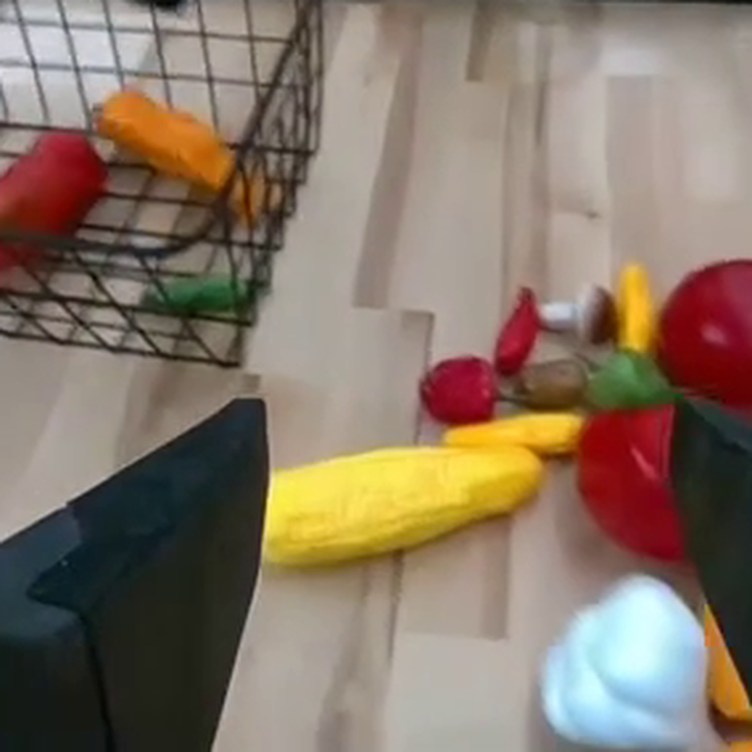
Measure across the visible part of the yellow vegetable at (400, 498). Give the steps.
True span ~ 3.8 cm
Edge pixels: (390, 450), (410, 546)
Apparent span = sqrt((410 - 390)**2 + (546 - 450)**2) = 98 px
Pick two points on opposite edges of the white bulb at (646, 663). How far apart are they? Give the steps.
True span ~ 5.4 cm
Edge pixels: (542, 663), (705, 663)
Apparent span = 705 - 542 = 163 px
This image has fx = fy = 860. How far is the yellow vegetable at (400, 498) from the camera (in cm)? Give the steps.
Depth = focal length * true span / apparent span = 860 * 3.8 / 98 = 33.3 cm
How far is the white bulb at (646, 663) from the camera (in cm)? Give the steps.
Depth = focal length * true span / apparent span = 860 * 5.4 / 163 = 28.5 cm
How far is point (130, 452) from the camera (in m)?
0.387
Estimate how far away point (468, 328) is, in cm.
42.1
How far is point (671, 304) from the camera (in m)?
0.373
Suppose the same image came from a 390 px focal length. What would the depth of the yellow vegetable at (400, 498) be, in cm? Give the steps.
Depth = focal length * true span / apparent span = 390 * 3.8 / 98 = 15.1 cm
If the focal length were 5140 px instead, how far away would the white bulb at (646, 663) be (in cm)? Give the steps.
Depth = focal length * true span / apparent span = 5140 * 5.4 / 163 = 170.3 cm
